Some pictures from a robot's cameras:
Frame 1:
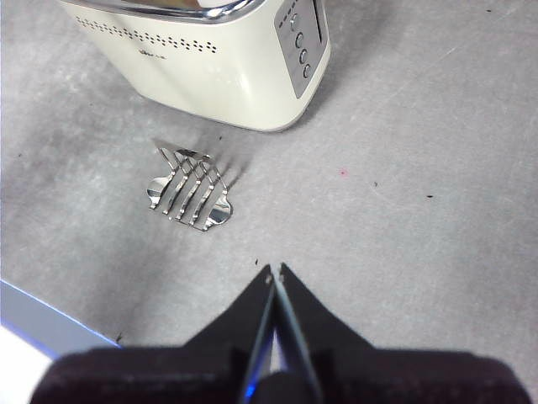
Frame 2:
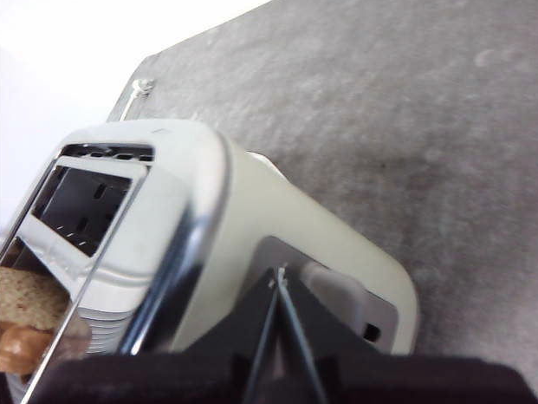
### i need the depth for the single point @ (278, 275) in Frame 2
0.124 m

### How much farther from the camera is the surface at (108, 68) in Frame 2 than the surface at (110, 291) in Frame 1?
0.495 m

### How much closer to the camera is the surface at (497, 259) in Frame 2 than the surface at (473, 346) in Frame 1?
0.094 m

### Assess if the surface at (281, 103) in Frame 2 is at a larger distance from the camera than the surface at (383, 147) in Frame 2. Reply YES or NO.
YES

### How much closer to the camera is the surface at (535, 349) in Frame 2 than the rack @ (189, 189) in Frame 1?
0.249 m

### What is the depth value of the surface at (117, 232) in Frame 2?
0.146 m

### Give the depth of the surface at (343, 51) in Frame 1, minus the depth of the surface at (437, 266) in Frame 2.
0.221 m

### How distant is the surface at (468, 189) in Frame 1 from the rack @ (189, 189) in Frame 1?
0.297 m

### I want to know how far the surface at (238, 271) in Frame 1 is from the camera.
0.391 m

